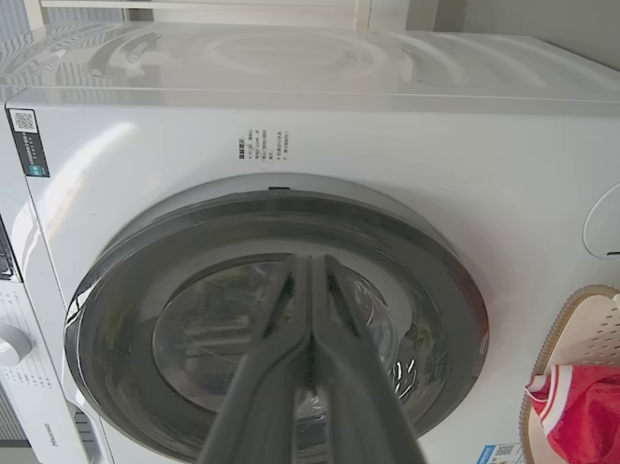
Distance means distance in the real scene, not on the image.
Straight-line distance, pixel x=445, y=242 to pixel x=14, y=66: 0.44 m.
Of pixel x=555, y=242 and pixel x=197, y=243, the one farther from the camera is pixel x=555, y=242.
The z-distance from the camera to pixel x=278, y=214 is 0.38 m.
Out of pixel x=481, y=136 and pixel x=480, y=3, the one further from the camera is pixel x=480, y=3.
Seen from the camera, pixel x=14, y=66 lies at a depth of 0.42 m.
A straight line from pixel x=278, y=214 to pixel x=555, y=242 would be 0.27 m long.
The camera sees pixel x=445, y=242 at a depth of 0.42 m.
